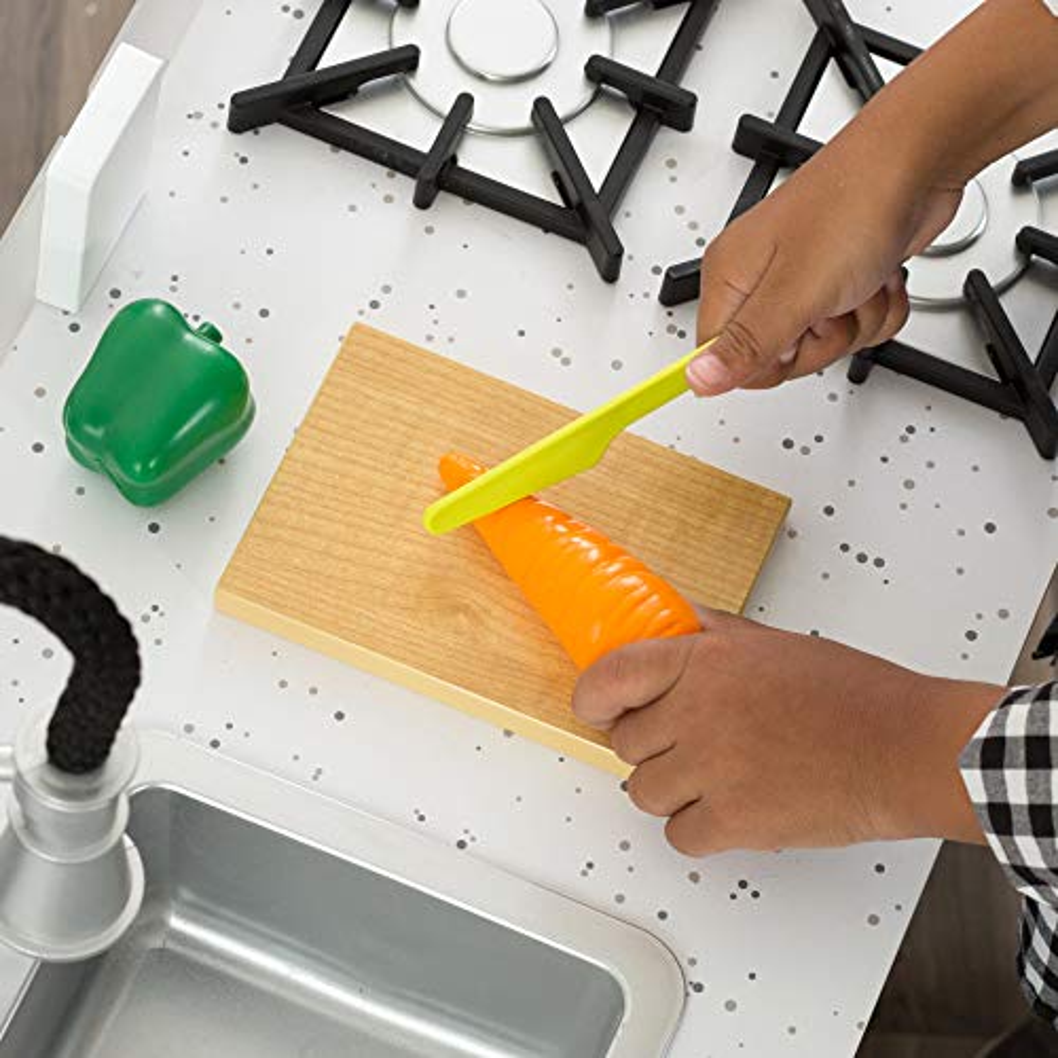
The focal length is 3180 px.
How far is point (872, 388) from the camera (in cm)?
112.3
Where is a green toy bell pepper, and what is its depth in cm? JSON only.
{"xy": [157, 403], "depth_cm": 102.8}
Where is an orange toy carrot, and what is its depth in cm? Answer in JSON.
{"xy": [576, 576], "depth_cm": 102.3}
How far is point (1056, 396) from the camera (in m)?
1.135
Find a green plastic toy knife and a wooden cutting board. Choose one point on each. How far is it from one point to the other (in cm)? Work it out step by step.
Green plastic toy knife: pixel (559, 451), depth ≈ 102.7 cm
Wooden cutting board: pixel (453, 585), depth ≈ 104.1 cm
Difference across the image ≈ 5.5 cm
Depth difference = 104.1 − 102.7 = 1.4 cm
Distance = √(difference across the image² + depth difference²) = √(5.5² + 1.4²) = 5.7 cm
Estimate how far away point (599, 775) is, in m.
1.041
